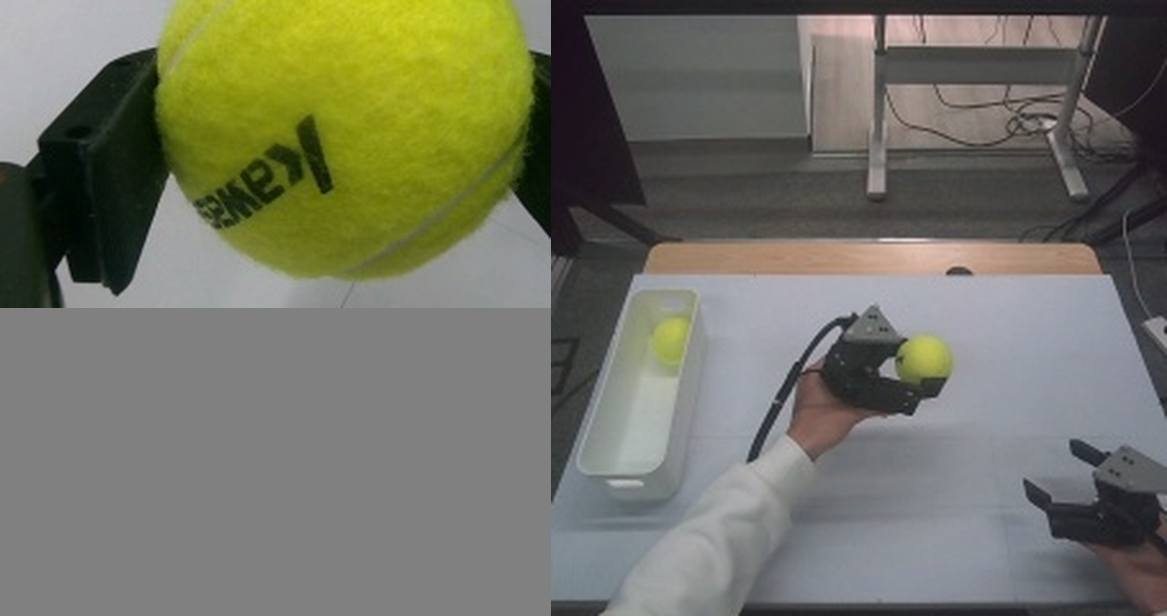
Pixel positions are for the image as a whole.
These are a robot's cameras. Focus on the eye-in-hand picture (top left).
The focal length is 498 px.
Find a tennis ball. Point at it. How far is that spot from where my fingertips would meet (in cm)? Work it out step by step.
Where the fingertips would meet: at (323, 104), depth ≈ 10.8 cm
Tennis ball: at (344, 87), depth ≈ 7.5 cm
Ahead = object depth − fingertip depth = 7.5 − 10.8 = -3.3 cm
Right of the fingertips ≈ 0.2 cm
Down from the fingertips ≈ -0.1 cm
Straight-line distance = √(ahead² + right² + down²) = √((-3.3)² + 0.2² + (-0.1)²) = 3.3 cm
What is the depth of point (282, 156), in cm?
8.1
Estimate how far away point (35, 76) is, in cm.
26.6
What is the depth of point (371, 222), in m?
0.083
